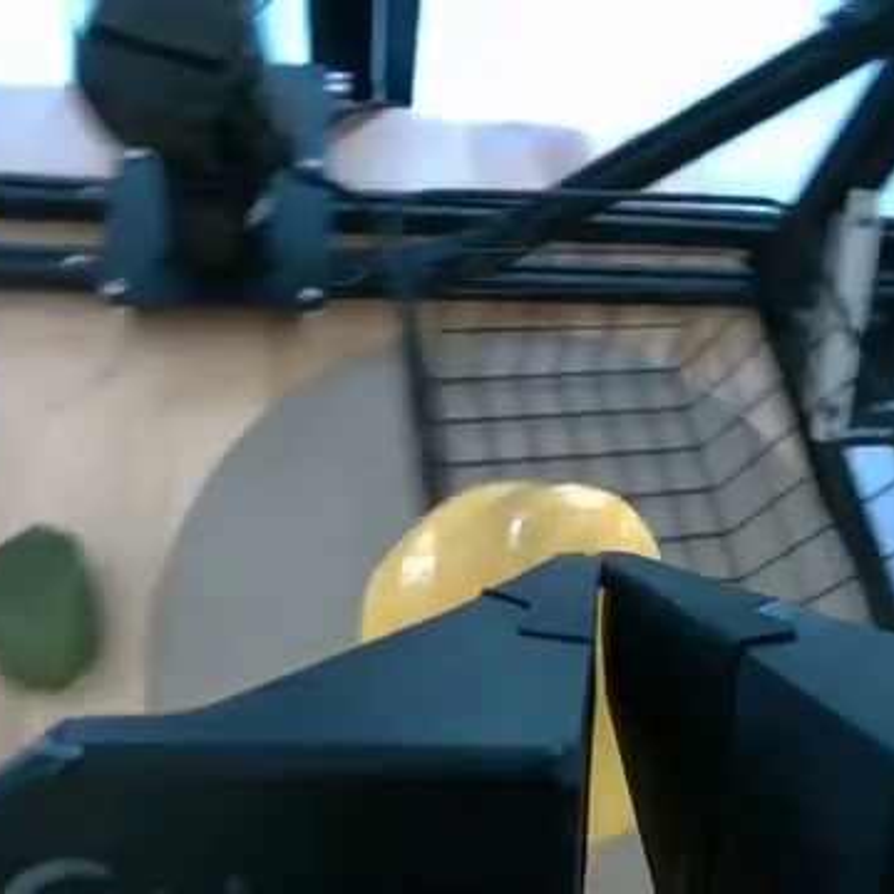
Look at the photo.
end effector to the basket at <594, 425> axial:
38.4 cm
